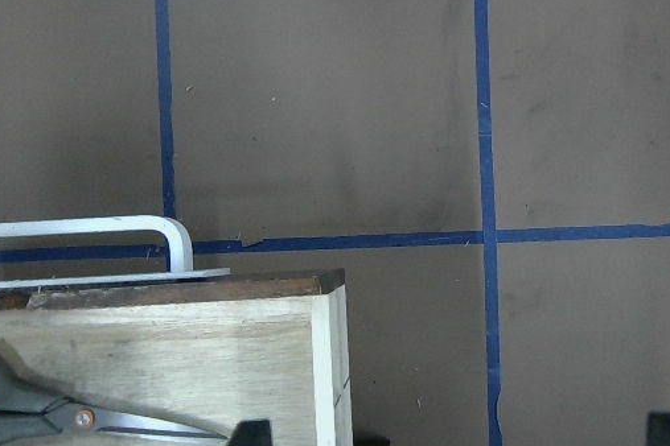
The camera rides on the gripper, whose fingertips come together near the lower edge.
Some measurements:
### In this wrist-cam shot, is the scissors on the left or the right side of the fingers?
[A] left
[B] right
A

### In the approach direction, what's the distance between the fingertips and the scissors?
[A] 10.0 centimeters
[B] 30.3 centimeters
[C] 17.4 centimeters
C

